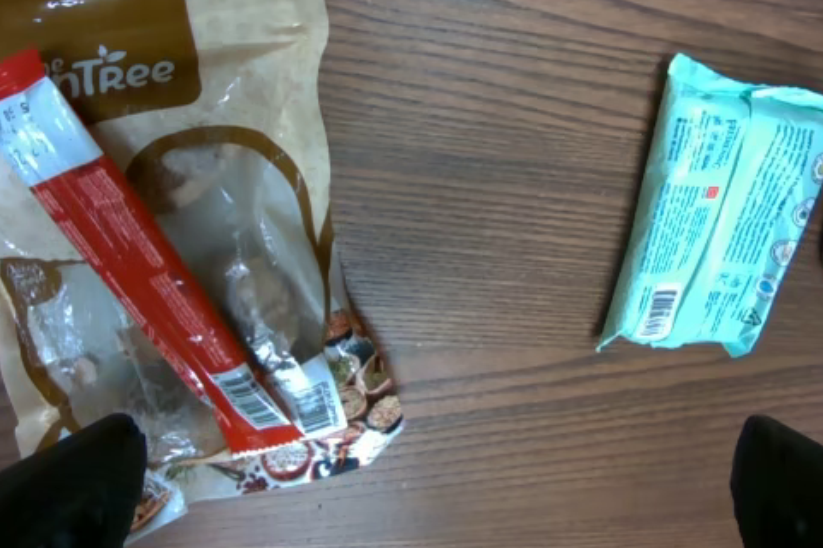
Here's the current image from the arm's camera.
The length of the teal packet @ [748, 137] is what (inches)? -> 4.6
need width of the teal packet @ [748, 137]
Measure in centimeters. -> 7.1
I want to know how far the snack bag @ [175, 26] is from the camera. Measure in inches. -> 7.0
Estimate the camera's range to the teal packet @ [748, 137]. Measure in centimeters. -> 21.8
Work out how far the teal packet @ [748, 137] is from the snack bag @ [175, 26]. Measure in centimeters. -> 21.3
